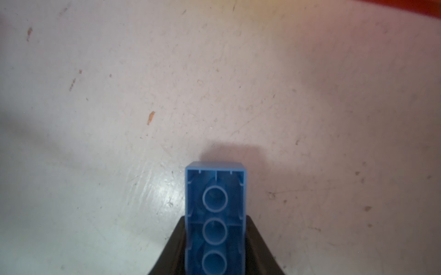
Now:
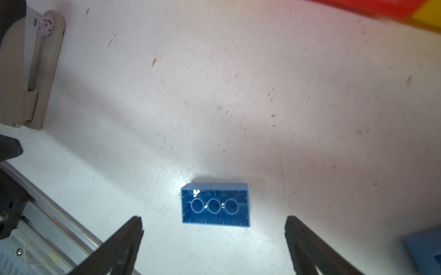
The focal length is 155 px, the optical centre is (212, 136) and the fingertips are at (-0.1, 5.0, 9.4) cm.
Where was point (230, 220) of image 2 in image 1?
out of view
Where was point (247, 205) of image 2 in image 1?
out of view
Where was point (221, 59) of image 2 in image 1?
[270, 112]
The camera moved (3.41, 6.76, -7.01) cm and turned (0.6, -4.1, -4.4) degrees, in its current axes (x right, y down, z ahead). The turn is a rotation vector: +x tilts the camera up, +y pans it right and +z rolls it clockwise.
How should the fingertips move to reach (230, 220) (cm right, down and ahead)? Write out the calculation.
In image 1: out of view, so can't triangulate
Depth by eye ≈ 14.2 cm
Right of the camera ≈ 1.7 cm
Down from the camera ≈ 7.2 cm
Offset = (right, down, depth) - fingertips = (1.7, 7.2, 14.2) - (-0.1, 5.0, 9.4) = (1.8, 2.2, 4.8) cm
Is that point where the fingertips would close? no
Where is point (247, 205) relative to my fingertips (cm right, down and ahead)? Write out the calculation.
In image 1: out of view, so can't triangulate
Depth by eye ≈ 13.6 cm
Right of the camera ≈ 3.1 cm
Down from the camera ≈ 5.7 cm
Offset = (right, down, depth) - fingertips = (3.1, 5.7, 13.6) - (-0.1, 5.0, 9.4) = (3.2, 0.7, 4.2) cm
Is that point where the fingertips would close? no
